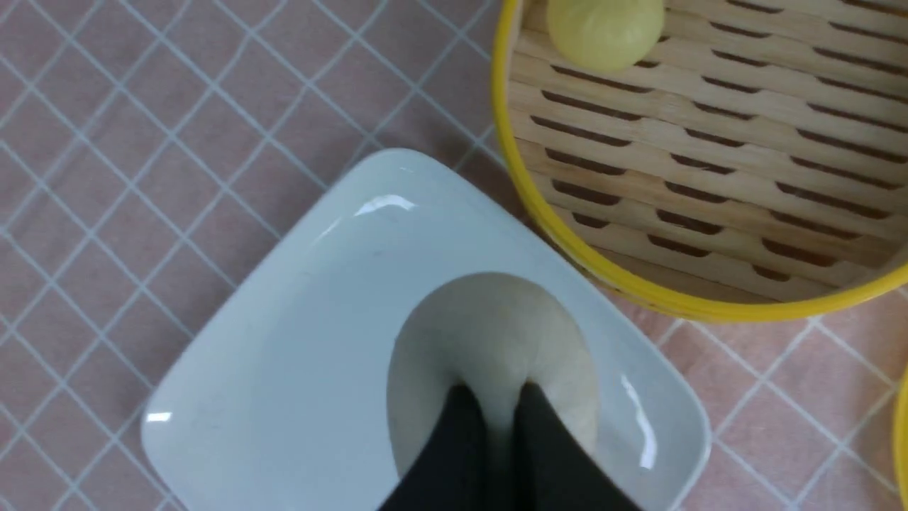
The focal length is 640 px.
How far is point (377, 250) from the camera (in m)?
0.36
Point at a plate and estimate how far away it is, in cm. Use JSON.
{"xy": [266, 417], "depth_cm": 36.7}
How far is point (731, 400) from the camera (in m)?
0.33
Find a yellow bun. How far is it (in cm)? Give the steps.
Position in the image: (604, 30)
Endpoints: (550, 35), (659, 35)
Size in the image = 659 - 550 = 109 px
Physical size ≈ 5.2 cm
Depth = focal length × physical size / size in the image = 640 × 5.2 / 109 = 30.5 cm
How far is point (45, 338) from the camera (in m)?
0.40
